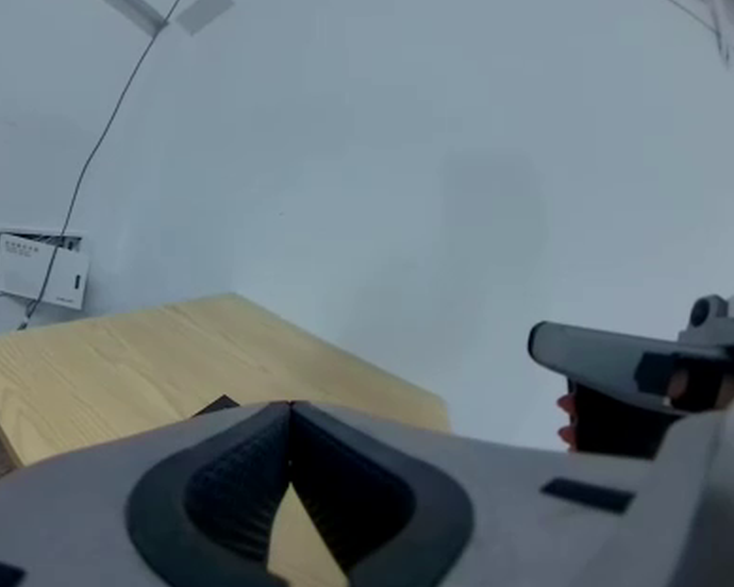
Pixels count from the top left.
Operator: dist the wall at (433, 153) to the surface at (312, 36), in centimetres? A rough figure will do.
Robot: Close to 47 centimetres.
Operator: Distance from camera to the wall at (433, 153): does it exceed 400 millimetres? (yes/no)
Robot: Yes
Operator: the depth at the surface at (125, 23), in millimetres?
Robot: I'd say 401 millimetres.
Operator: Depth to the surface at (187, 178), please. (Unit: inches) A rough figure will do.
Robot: Looks like 26 inches.
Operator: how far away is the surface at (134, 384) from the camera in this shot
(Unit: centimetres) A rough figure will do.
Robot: Approximately 26 centimetres.
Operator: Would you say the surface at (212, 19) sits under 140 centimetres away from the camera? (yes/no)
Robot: Yes
